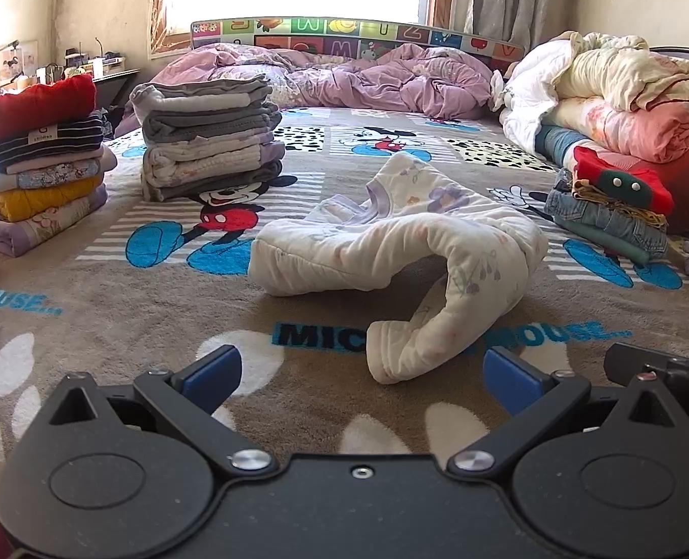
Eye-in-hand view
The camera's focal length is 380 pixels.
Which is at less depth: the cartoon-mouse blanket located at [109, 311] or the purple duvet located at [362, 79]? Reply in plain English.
The cartoon-mouse blanket, I think.
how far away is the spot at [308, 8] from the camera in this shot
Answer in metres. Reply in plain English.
Depth: 1.535 m.
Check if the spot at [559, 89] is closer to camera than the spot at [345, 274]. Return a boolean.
false
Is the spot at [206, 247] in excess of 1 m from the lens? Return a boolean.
false
